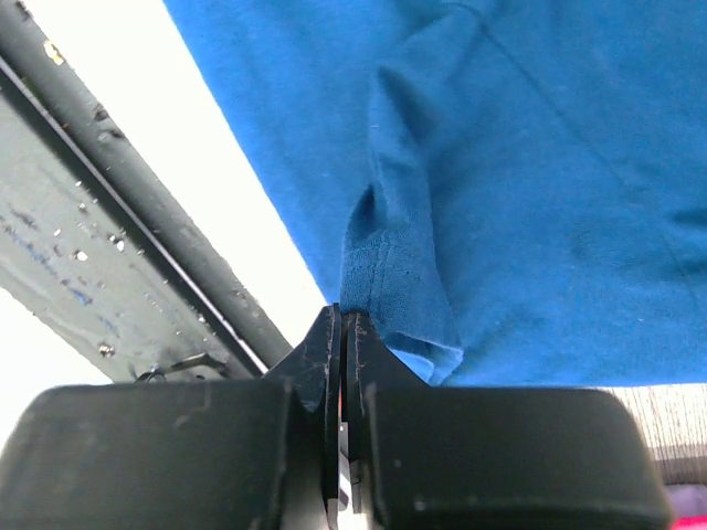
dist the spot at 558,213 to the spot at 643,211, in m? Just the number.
0.029
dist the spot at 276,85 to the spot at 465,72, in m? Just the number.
0.072
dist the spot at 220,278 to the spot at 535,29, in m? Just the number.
0.203
